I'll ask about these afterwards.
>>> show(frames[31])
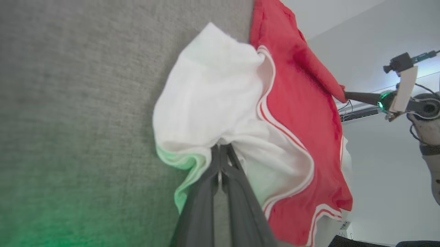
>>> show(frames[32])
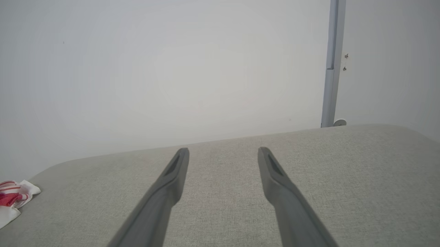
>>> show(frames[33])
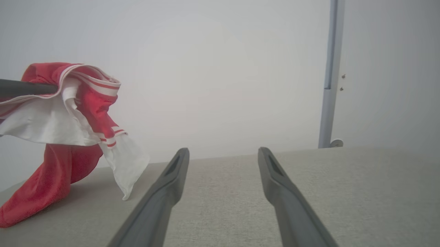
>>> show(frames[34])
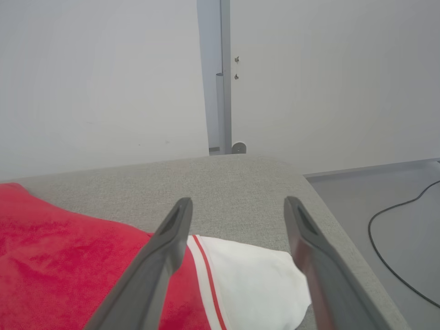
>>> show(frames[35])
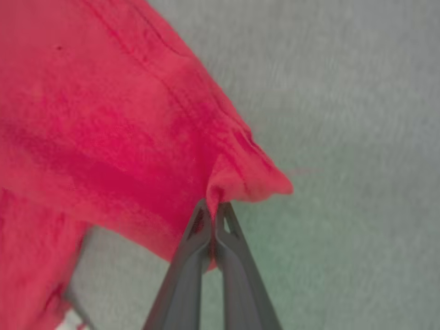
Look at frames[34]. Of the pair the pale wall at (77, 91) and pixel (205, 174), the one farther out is the pale wall at (77, 91).
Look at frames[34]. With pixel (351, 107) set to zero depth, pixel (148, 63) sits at -24.7 centimeters.
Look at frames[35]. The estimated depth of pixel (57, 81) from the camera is 15.0 centimeters.
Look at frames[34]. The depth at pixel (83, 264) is 22.5 centimeters.
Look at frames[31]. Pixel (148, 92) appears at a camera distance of 8.2 centimeters.
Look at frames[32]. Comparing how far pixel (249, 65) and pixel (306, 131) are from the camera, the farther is pixel (249, 65).
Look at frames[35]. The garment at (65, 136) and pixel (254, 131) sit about 13.2 centimeters from each other.
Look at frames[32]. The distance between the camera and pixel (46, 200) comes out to 39.4 centimeters.
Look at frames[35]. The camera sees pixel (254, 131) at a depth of 16.3 centimeters.
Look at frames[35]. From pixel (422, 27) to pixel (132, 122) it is 23.8 centimeters.
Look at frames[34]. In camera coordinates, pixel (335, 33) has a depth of 57.0 centimeters.
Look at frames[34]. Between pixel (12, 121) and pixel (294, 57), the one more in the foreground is pixel (12, 121).
